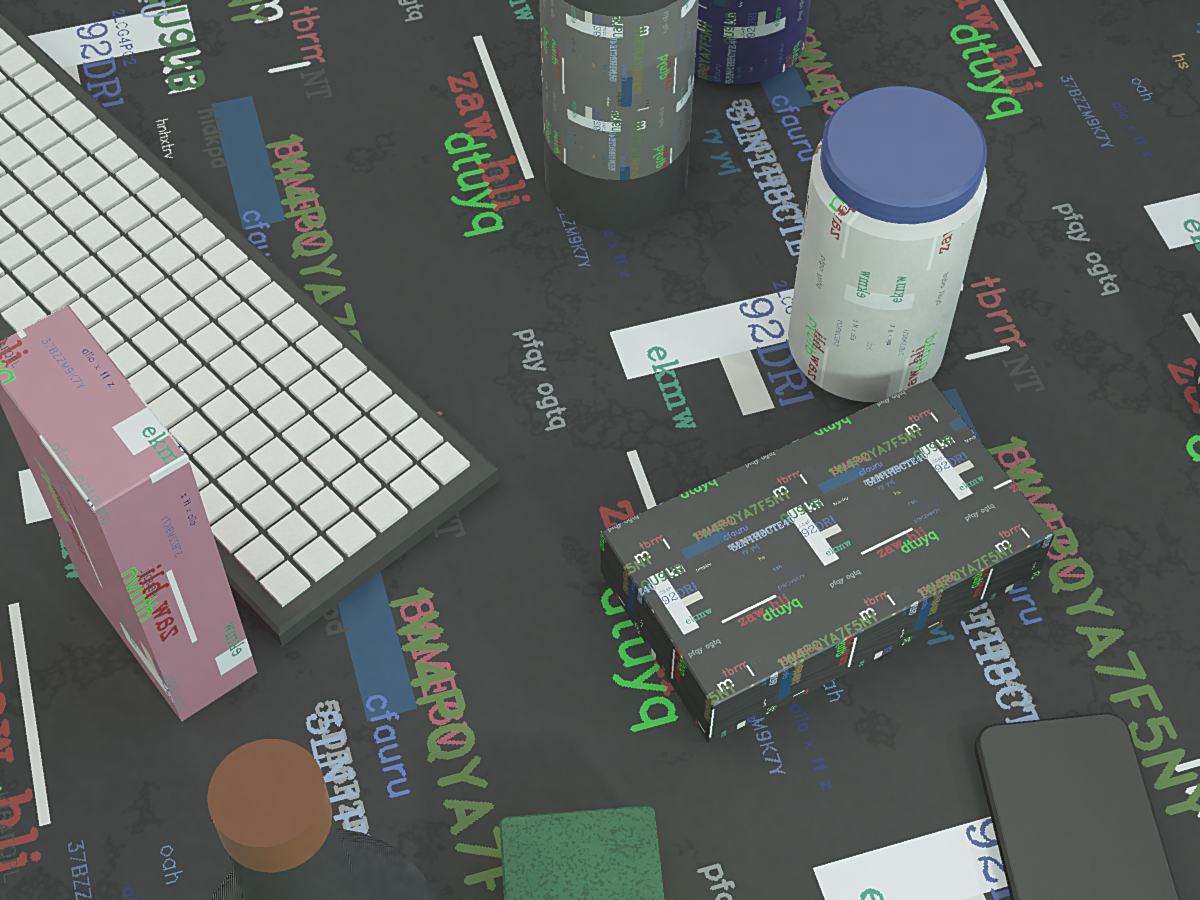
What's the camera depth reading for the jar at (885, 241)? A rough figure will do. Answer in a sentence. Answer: The depth is 82 centimetres.
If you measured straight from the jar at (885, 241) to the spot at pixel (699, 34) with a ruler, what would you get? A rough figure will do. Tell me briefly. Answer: Looks like 25 centimetres.
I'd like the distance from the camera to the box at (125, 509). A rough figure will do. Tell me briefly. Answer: Maybe 69 centimetres.
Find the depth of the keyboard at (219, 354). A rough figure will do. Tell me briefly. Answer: Roughly 92 centimetres.
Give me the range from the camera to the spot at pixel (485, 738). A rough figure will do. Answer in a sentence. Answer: That's 82 centimetres.
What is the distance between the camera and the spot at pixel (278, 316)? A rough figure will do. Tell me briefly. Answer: 93 centimetres or so.
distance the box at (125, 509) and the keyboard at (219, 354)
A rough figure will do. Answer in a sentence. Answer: That's roughly 24 centimetres.
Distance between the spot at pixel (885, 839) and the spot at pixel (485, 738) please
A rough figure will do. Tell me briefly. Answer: 18 centimetres
